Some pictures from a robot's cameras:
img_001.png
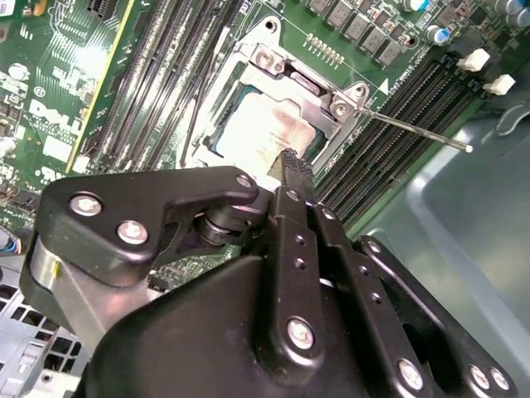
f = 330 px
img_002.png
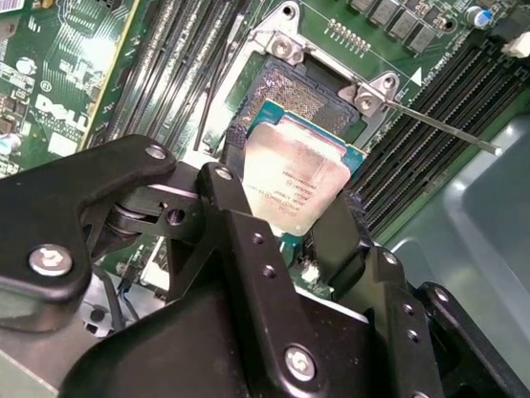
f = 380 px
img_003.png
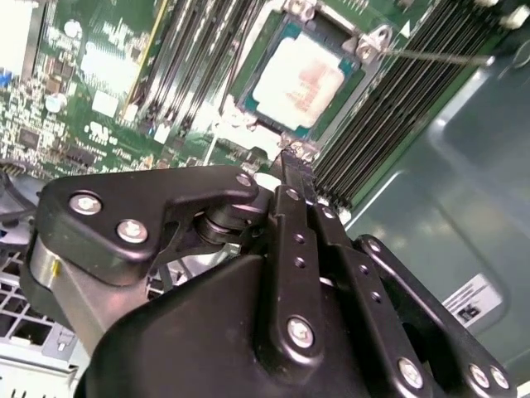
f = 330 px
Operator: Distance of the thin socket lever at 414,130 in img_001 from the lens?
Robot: Looks like 0.130 m.
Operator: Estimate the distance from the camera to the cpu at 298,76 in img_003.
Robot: 0.187 m.
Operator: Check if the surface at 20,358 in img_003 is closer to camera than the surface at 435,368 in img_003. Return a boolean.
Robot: false
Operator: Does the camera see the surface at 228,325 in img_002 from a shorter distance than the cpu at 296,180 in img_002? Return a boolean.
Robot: true
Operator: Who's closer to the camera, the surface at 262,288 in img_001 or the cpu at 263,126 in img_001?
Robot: The surface at 262,288 in img_001 is the nearer one.
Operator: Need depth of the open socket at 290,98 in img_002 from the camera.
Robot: The camera is 0.179 m from the open socket at 290,98 in img_002.
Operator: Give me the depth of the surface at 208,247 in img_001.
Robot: It's roughly 0.109 m from the lens.
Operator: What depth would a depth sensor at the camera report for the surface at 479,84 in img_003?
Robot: 0.197 m.
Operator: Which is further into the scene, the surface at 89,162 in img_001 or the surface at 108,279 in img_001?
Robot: The surface at 89,162 in img_001 sits farther back.
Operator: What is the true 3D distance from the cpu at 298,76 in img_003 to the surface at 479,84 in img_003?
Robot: roughly 0.112 m
